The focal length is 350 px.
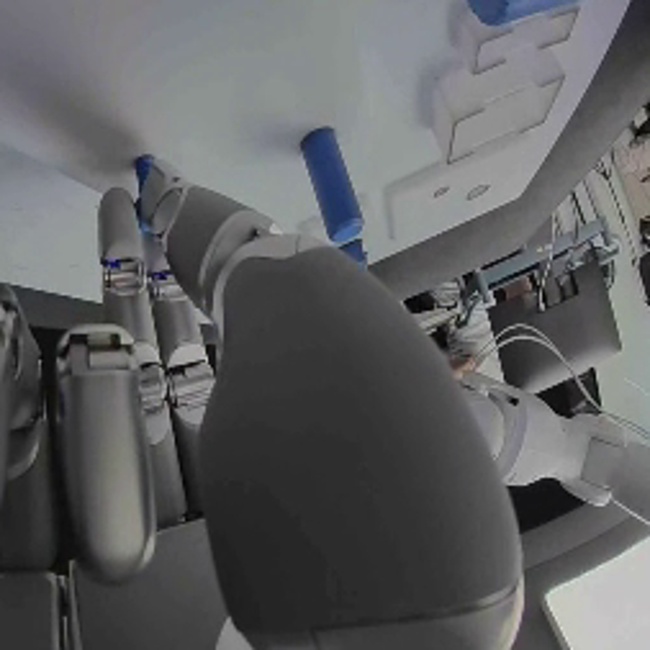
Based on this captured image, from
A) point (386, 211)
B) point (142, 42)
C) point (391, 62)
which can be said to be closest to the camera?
point (142, 42)

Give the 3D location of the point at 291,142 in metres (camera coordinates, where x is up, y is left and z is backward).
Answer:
(0.069, 0.014, -0.155)

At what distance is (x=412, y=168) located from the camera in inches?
8.61

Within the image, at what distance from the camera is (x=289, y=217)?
0.720ft

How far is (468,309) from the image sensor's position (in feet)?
4.942

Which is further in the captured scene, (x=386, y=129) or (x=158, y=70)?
(x=386, y=129)

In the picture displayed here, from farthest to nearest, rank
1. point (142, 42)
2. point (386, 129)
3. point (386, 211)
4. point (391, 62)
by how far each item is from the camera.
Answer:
point (386, 211)
point (386, 129)
point (391, 62)
point (142, 42)

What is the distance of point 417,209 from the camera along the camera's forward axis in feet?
0.892

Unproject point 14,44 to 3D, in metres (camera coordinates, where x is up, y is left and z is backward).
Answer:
(0.064, 0.082, -0.056)

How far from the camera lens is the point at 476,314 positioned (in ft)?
4.948

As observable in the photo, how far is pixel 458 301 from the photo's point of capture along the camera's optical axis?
5.467 feet

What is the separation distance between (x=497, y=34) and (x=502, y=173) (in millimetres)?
160

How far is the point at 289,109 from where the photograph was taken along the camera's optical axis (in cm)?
13.5

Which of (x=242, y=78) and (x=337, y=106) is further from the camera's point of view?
(x=337, y=106)

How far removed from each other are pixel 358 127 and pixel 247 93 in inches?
2.51

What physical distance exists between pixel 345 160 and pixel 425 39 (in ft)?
0.238

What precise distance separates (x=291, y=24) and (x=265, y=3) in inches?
0.49

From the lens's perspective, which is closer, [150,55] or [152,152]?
[150,55]

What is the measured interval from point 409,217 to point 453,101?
0.441ft

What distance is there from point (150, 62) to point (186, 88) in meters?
0.017

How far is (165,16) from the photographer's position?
0.078m

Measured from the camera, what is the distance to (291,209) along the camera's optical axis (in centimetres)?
21.3

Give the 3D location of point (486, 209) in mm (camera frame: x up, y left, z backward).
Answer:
(97, -179, -355)
